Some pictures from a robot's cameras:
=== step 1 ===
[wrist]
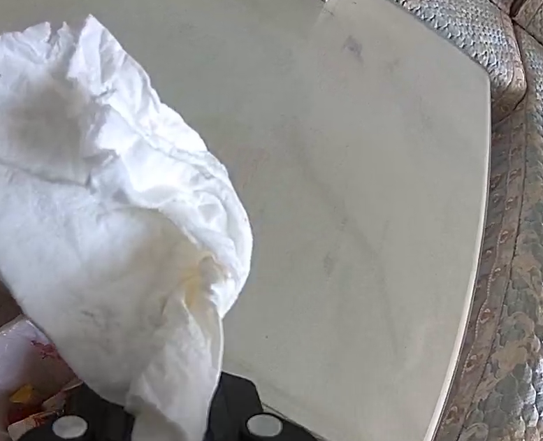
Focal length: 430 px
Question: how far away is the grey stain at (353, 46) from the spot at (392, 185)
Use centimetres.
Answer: Roughly 22.8 cm.

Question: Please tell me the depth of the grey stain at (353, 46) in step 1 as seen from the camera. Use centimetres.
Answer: Roughly 55.3 cm.

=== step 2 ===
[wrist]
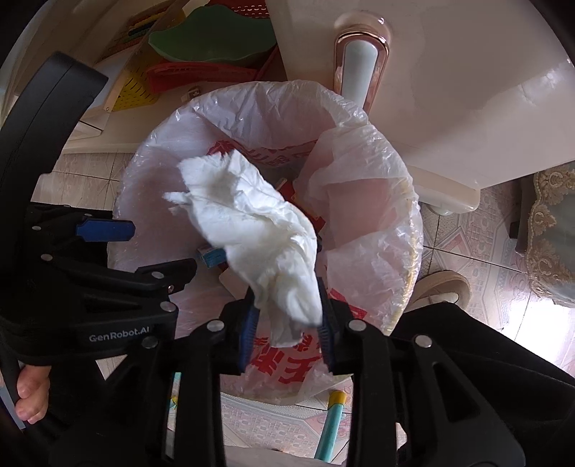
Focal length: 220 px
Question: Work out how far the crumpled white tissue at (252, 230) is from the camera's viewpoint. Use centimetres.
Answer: Roughly 9.7 cm.

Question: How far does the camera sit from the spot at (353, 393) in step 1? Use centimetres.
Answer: Roughly 32.2 cm.

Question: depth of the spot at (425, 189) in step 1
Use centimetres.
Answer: Roughly 46.1 cm.

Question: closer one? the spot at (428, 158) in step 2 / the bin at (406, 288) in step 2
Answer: The bin at (406, 288) in step 2.

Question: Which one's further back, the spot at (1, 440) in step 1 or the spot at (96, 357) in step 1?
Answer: The spot at (1, 440) in step 1.

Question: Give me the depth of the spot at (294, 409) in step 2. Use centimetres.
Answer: Roughly 38.6 cm.

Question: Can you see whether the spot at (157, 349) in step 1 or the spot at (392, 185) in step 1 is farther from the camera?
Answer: The spot at (392, 185) in step 1.

